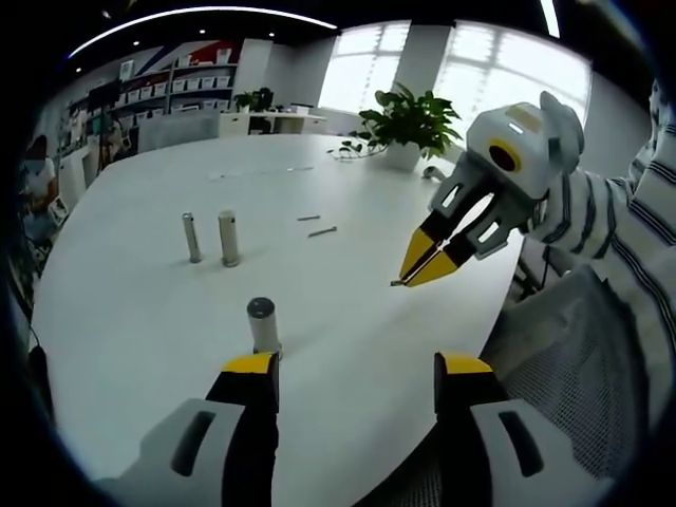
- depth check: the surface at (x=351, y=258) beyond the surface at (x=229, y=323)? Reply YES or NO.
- YES
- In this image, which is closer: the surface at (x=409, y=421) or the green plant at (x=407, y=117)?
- Closer: the surface at (x=409, y=421)
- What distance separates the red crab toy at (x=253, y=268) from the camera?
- I'd need a view that shows the red crab toy, and this one doesn't.
